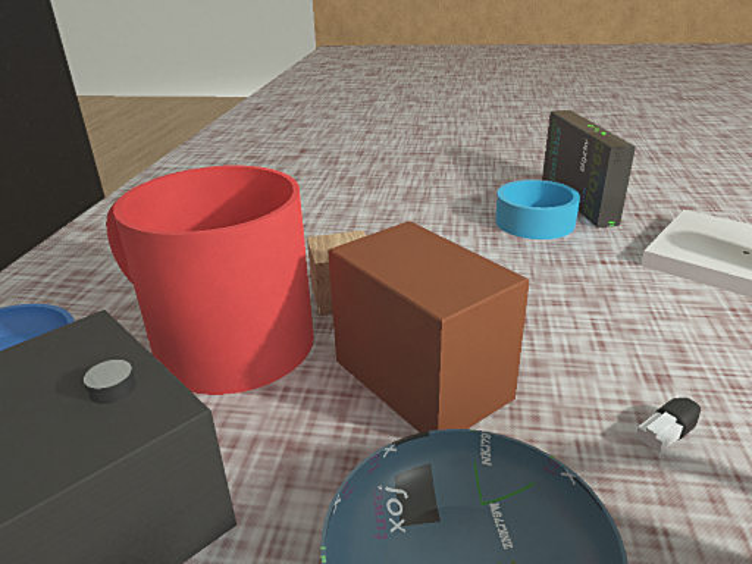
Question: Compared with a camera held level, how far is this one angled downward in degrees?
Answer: 30°.

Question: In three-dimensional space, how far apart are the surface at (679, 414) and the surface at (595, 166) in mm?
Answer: 235 mm.

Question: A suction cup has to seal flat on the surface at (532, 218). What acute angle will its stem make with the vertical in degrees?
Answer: 90°.

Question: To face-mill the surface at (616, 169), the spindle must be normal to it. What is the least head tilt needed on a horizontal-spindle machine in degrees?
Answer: 0°.

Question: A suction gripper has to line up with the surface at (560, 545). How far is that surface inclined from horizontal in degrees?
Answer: 31°.

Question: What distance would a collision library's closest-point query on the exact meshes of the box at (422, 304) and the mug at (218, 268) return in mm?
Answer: 17 mm.

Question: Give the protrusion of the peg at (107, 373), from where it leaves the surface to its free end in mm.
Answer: 7 mm.

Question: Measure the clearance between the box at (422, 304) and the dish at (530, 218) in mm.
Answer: 143 mm.

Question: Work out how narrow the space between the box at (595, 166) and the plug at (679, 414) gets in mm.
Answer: 201 mm.

